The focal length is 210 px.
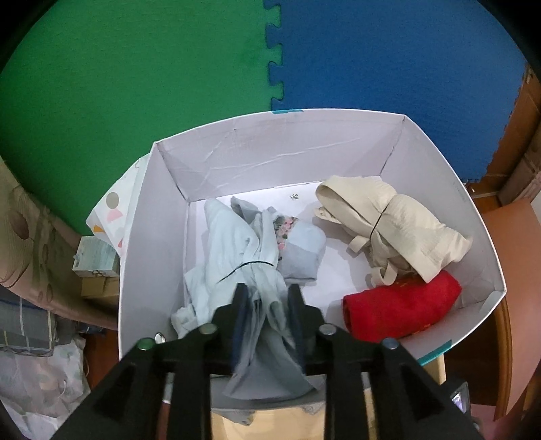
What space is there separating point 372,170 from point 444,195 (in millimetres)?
124

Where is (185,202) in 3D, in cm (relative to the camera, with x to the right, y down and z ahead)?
(-11.5, -4.2, 27.3)

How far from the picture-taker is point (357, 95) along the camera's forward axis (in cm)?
34.1

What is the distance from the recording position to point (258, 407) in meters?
0.081

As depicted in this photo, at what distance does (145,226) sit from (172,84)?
0.295 metres

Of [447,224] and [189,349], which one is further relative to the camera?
[447,224]

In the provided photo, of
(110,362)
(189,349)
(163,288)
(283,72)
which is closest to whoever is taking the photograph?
(189,349)

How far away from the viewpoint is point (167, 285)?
7.03 inches

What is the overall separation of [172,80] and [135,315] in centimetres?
37.1

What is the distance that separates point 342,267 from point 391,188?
10.3 centimetres

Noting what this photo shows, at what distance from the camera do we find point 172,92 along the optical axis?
28.9 centimetres

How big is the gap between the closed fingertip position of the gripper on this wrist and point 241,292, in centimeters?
2.8

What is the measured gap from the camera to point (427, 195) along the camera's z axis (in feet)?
0.638

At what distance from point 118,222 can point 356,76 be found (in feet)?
1.811

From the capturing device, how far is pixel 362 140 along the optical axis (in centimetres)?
22.7

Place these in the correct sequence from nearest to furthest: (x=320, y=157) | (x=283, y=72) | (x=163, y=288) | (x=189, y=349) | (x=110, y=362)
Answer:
1. (x=189, y=349)
2. (x=163, y=288)
3. (x=320, y=157)
4. (x=283, y=72)
5. (x=110, y=362)

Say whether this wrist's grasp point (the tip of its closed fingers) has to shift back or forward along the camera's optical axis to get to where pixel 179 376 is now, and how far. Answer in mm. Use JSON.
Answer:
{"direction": "back", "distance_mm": 80}

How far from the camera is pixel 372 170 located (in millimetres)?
274

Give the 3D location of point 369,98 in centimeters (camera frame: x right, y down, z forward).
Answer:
(22.1, -29.3, 34.7)

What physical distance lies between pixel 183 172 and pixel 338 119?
0.192m

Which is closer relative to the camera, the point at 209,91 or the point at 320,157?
the point at 320,157

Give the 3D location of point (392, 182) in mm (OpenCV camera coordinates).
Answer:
(181, -74, 258)

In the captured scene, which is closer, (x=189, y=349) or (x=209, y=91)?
(x=189, y=349)

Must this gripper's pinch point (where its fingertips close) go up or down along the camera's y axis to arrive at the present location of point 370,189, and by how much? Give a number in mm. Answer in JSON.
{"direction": "up", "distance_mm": 78}

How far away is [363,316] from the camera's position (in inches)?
6.15

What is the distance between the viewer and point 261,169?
0.830 feet

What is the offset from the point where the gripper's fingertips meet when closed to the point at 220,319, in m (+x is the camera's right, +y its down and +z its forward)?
(-0.021, 0.004, -0.045)
